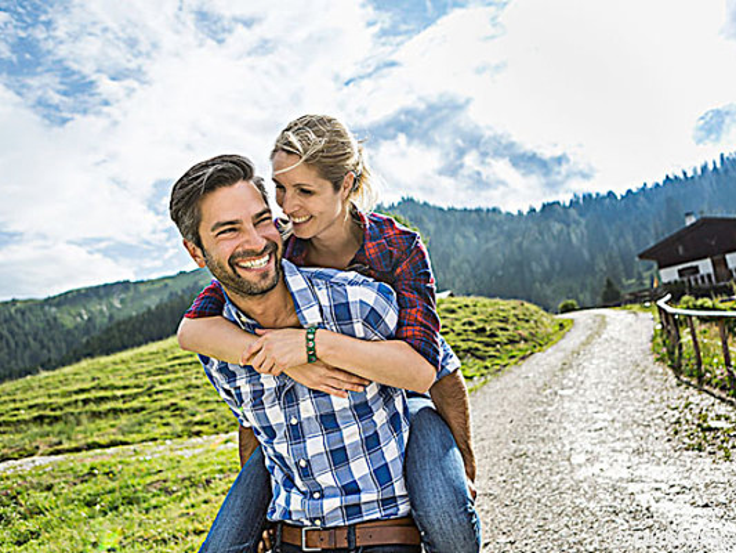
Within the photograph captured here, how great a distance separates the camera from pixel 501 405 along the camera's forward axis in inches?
474

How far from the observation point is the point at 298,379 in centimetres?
230

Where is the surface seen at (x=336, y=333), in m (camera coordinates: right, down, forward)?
(-0.13, 0.23, 2.26)

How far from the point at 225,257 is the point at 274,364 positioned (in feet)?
1.74

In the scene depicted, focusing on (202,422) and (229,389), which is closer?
(229,389)

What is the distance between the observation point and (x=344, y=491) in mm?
2284

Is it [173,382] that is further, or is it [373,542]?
[173,382]

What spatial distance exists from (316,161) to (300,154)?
0.28 feet

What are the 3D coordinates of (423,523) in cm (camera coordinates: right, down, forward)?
(22, 97, 222)

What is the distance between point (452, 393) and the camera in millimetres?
2723

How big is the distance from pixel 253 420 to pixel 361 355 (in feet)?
2.10

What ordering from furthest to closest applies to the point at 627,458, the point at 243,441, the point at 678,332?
the point at 678,332 → the point at 627,458 → the point at 243,441

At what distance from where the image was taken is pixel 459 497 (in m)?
2.25

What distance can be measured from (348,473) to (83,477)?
11774 millimetres

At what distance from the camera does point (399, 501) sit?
7.60 ft

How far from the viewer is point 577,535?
494 centimetres

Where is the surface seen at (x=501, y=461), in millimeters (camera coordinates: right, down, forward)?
(1878, 2585, 7904)

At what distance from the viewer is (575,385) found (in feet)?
42.2

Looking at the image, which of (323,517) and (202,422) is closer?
(323,517)

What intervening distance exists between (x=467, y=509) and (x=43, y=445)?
20.4 meters

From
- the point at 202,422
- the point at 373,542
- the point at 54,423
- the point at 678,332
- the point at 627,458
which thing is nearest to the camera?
the point at 373,542

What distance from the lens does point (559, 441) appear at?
8.31m

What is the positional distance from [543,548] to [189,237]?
13.5 ft
